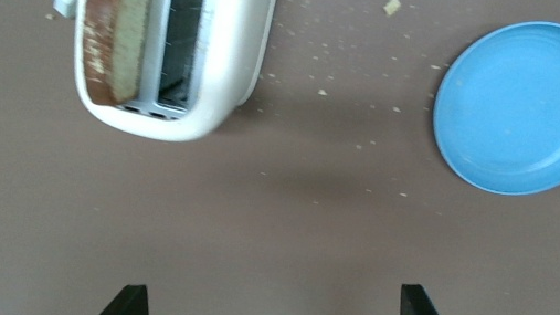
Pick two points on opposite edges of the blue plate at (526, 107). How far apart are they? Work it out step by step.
True span ≈ 19.8 cm
Opposite edges: (526, 23), (526, 193)
Apparent span = 193 − 23 = 170 px
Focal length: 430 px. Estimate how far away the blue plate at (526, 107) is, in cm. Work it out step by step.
Distance from the camera = focal length × true span ÷ apparent span = 430 × 19.8 ÷ 170 = 50.1 cm
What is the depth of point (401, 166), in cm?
52.3
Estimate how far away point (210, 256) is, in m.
0.575
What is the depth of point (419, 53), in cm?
48.2
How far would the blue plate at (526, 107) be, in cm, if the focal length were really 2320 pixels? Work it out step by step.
Distance from the camera = focal length × true span ÷ apparent span = 2320 × 19.8 ÷ 170 = 270.2 cm
